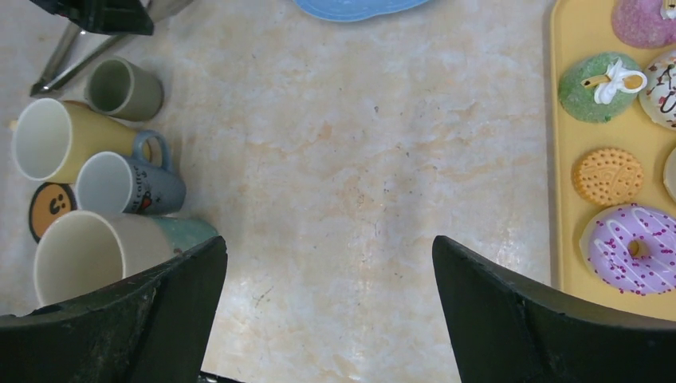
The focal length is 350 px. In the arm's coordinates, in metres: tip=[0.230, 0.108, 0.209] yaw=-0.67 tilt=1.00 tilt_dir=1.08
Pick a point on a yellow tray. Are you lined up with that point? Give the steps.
Yellow tray: pixel (583, 36)
Spot straight below the gripper: (387, 235)
Offset right in the picture ≈ 0.175 m
Offset up in the picture ≈ 0.175 m
Picture right, in the arm's axes = (cos(yaw), sin(yaw)) = (cos(-0.67), sin(-0.67)) = (0.784, -0.621)
Picture up, in the arm's axes = (-sin(yaw), cos(yaw)) = (0.621, 0.784)
Move = offset right × picture right + offset up × picture up = 0.175 × (0.784, -0.621) + 0.175 × (0.621, 0.784) = (0.246, 0.029) m
Goal = tip + move = (0.230, 0.108) + (0.246, 0.029) = (0.476, 0.137) m
Length of the move = √(0.246² + 0.029²) = 0.248 m
Lined up (within 0.02 m)? 0.248 ≥ 0.02, so no
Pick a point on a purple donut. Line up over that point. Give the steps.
Purple donut: pixel (639, 273)
Spot straight below the gripper: (387, 235)
Offset right in the picture ≈ 0.191 m
Offset up in the picture ≈ -0.026 m
Picture right, in the arm's axes = (cos(yaw), sin(yaw)) = (cos(-0.67), sin(-0.67)) = (0.784, -0.621)
Picture up, in the arm's axes = (-sin(yaw), cos(yaw)) = (0.621, 0.784)
Move = offset right × picture right + offset up × picture up = 0.191 × (0.784, -0.621) + (-0.026) × (0.621, 0.784) = (0.134, -0.139) m
Goal = tip + move = (0.230, 0.108) + (0.134, -0.139) = (0.364, -0.031) m
Length of the move = √(0.134² + (-0.139)²) = 0.193 m
Lined up to begin with (within 0.02 m)? 0.193 ≥ 0.02, so no
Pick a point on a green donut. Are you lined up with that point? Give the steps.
Green donut: pixel (575, 96)
Spot straight below the gripper: (387, 235)
Offset right in the picture ≈ 0.160 m
Offset up in the picture ≈ 0.115 m
Picture right, in the arm's axes = (cos(yaw), sin(yaw)) = (cos(-0.67), sin(-0.67)) = (0.784, -0.621)
Picture up, in the arm's axes = (-sin(yaw), cos(yaw)) = (0.621, 0.784)
Move = offset right × picture right + offset up × picture up = 0.160 × (0.784, -0.621) + 0.115 × (0.621, 0.784) = (0.197, -0.009) m
Goal = tip + move = (0.230, 0.108) + (0.197, -0.009) = (0.427, 0.099) m
Length of the move = √(0.197² + (-0.009)²) = 0.197 m
Lined up (within 0.02 m)? 0.197 ≥ 0.02, so no
